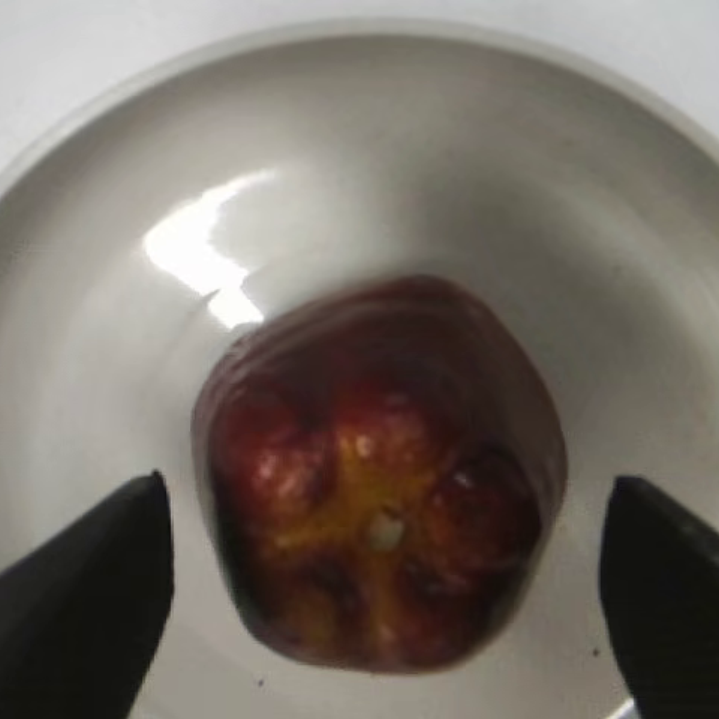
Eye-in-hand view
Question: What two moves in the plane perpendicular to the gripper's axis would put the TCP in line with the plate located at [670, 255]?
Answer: It's 65 mm right and 30 mm up in the gripper's frame.

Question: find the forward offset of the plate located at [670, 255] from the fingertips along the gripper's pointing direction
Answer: 62 mm along the approach axis.

